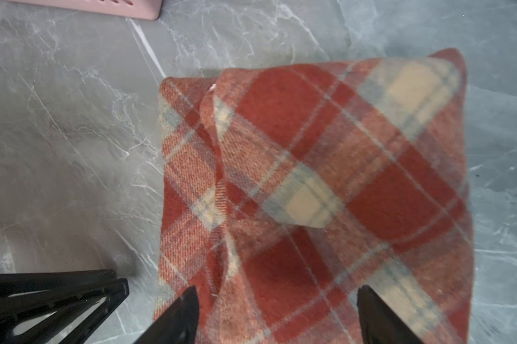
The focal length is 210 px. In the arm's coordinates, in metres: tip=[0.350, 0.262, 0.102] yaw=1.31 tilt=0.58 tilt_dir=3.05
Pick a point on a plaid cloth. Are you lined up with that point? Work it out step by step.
Plaid cloth: pixel (277, 242)
Spot straight below the gripper: (283, 264)
Gap right in the image ≈ -0.004 m
Gap up in the image ≈ 0.014 m
Image right, in the arm's axes = (cos(yaw), sin(yaw)) = (cos(1.31), sin(1.31)) = (0.258, 0.966)
Image up, in the arm's axes = (-sin(yaw), cos(yaw)) = (-0.966, 0.258)
Move = gap right × image right + gap up × image up = -0.004 × (0.258, 0.966) + 0.014 × (-0.966, 0.258) = (-0.015, 0.000) m
Target = tip + move = (0.350, 0.262) + (-0.015, 0.000) = (0.335, 0.262) m
Distance to move = √((-0.015)² + 0.000²) = 0.015 m
Lined up (within 0.02 m)? 0.015 < 0.02, so yes
